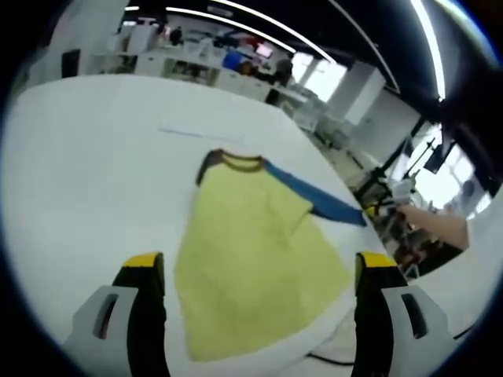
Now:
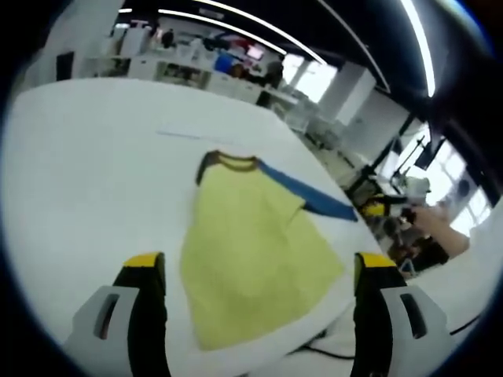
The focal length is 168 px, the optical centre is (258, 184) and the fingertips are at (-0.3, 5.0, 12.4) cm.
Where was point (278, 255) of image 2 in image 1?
[281, 261]
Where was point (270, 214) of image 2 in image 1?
[273, 217]
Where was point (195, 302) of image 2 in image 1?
[189, 310]
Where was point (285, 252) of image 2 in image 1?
[288, 258]
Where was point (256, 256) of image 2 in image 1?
[257, 263]
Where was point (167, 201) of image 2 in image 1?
[164, 202]
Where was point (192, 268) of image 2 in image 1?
[187, 274]
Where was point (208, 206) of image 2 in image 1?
[208, 207]
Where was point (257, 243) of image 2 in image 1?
[258, 249]
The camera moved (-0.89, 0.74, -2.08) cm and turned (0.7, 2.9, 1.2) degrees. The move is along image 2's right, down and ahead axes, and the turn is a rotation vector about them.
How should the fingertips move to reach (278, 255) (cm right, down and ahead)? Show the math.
In image 1: (281, 261)
Lens distortion: small
With the camera's turn undone = (281, 261) rotated by (-0.7, -2.9, -1.2) degrees = (274, 263)
Shift in y = 263 - 255 = 8 px, too small to triangulate
Depth: about 29.4 cm
Right of the camera: about 3.8 cm
Down from the camera: about 13.5 cm
Offset = (right, down, depth) - fingertips = (3.8, 13.5, 29.4) - (-0.3, 5.0, 12.4) = (4.1, 8.5, 17.0) cm
Between the fingers? no
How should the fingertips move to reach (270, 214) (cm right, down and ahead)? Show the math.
In image 1: (273, 217)
Lens distortion: small
With the camera's turn undone = (273, 217) rotated by (-0.7, -2.9, -1.2) degrees = (265, 219)
Shift in x = 265 - 270 = -5 px, too small to triangulate
Depth: about 35.8 cm
Right of the camera: about 2.6 cm
Down from the camera: about 6.7 cm
Offset = (right, down, depth) - fingertips = (2.6, 6.7, 35.8) - (-0.3, 5.0, 12.4) = (2.9, 1.7, 23.4) cm
Between the fingers? no
